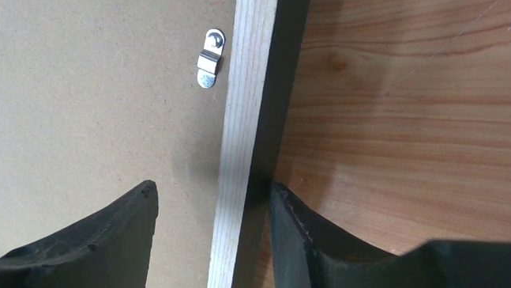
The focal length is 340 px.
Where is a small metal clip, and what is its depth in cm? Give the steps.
Pixel: (214, 39)
Edge pixels: (202, 86), (216, 30)
Size in the image = √((216 − 202)² + (86 − 30)²) = 58 px
True size ≈ 2.6 cm
Depth = focal length × true size / size in the image = 340 × 2.6 / 58 = 15.2 cm
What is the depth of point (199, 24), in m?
0.148
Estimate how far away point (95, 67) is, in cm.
18.8
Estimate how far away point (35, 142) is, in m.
0.240
